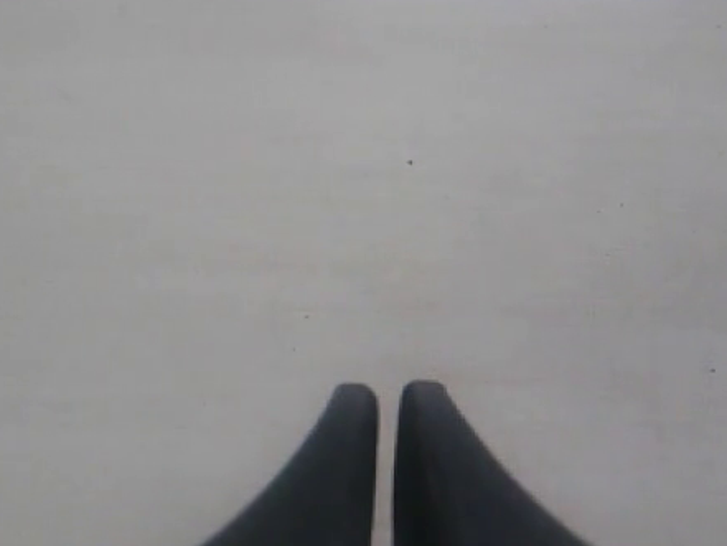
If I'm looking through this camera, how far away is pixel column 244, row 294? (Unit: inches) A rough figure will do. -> About 15 inches.
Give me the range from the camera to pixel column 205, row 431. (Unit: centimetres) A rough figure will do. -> Close to 32 centimetres.
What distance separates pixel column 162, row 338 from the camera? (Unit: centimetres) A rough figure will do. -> That's 36 centimetres.
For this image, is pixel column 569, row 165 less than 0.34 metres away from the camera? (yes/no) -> No.
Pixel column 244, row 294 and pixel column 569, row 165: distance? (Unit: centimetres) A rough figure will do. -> I'd say 19 centimetres.
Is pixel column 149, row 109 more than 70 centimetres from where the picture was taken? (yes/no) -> No.
